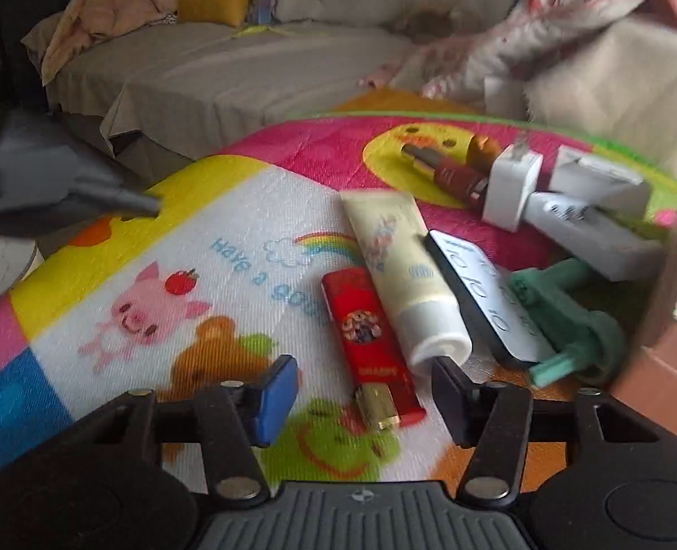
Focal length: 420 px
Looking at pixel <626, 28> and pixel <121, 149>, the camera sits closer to pixel <626, 28>.
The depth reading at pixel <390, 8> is 98.0 cm.
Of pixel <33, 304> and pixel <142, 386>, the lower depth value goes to pixel <142, 386>.
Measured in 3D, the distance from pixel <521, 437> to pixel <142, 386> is 15.5 cm.
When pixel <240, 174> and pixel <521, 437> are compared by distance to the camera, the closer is pixel <521, 437>.
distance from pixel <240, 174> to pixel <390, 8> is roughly 97.9 cm
